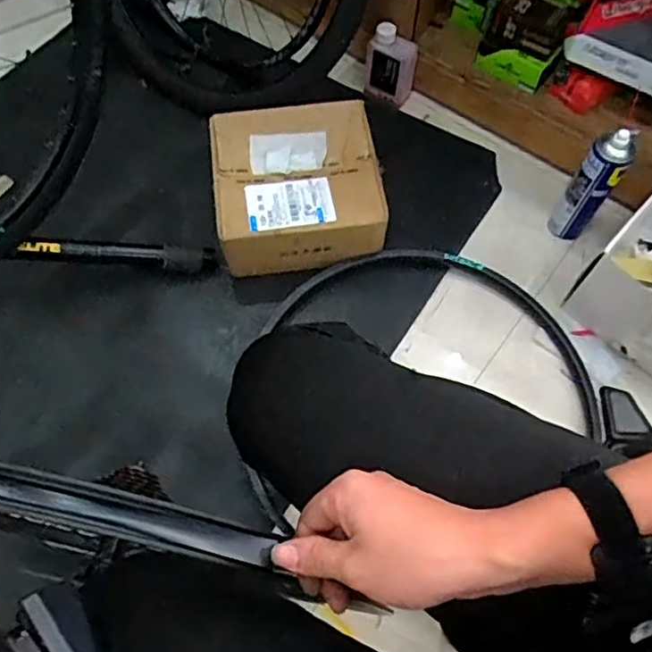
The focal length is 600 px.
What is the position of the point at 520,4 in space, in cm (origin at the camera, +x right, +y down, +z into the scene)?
(34.6, -57.2, 106.9)

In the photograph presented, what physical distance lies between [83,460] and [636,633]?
813mm

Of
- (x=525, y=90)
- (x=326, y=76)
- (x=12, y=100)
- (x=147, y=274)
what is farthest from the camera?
(x=326, y=76)

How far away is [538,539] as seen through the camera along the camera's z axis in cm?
30.2

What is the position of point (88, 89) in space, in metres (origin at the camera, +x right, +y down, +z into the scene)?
(-0.382, -0.380, 0.966)

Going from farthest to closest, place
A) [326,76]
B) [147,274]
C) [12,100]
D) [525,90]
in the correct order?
1. [326,76]
2. [525,90]
3. [147,274]
4. [12,100]

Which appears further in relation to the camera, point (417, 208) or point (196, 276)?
point (417, 208)

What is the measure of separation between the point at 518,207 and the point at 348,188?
0.365 m

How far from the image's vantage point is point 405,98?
1227mm

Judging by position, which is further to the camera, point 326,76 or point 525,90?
point 326,76

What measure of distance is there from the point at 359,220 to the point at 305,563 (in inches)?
27.32

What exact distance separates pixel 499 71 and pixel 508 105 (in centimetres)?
6.5

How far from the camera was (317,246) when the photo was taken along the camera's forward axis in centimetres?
100.5

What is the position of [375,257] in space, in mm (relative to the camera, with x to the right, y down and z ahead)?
(86, -119, 1045)

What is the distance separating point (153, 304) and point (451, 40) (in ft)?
2.430

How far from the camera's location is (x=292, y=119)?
1.069m

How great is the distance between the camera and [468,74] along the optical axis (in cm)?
115.7

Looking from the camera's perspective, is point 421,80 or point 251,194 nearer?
point 251,194

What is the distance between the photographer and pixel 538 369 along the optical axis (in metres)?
1.017

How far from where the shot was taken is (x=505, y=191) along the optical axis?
116.3 cm

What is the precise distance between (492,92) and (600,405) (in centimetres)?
61.7

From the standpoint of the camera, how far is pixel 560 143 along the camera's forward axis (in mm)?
1136

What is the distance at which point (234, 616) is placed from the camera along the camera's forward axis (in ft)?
1.254
